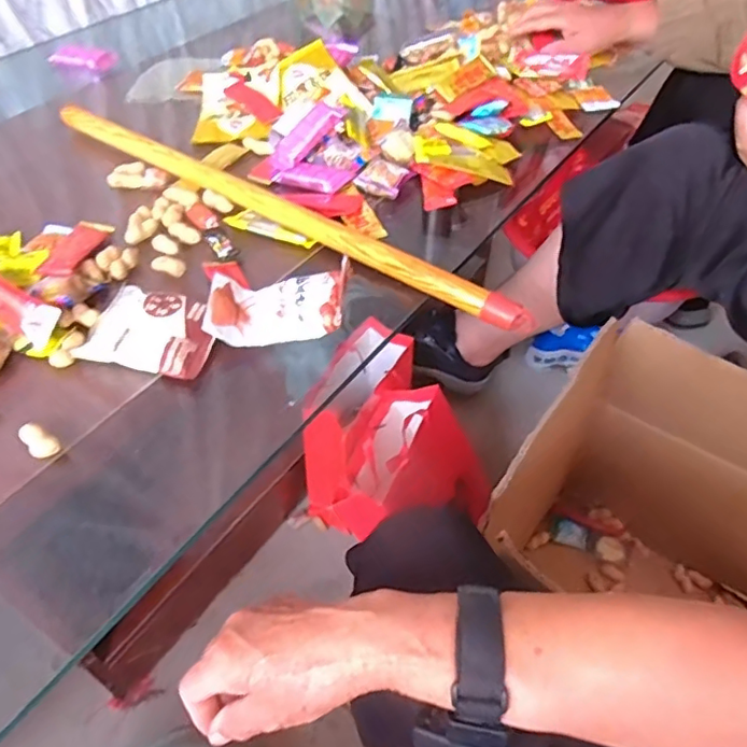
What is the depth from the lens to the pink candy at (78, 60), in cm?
84.9
